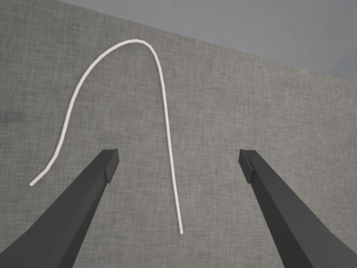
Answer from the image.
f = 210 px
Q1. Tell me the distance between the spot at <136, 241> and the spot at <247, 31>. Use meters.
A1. about 1.396 meters

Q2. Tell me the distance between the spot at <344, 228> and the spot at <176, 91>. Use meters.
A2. about 0.402 meters

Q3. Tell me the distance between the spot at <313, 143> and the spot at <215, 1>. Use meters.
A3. about 1.201 meters

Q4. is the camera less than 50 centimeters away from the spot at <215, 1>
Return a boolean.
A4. false

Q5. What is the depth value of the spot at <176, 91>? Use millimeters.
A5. about 323 millimeters

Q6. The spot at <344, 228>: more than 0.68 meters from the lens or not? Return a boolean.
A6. false

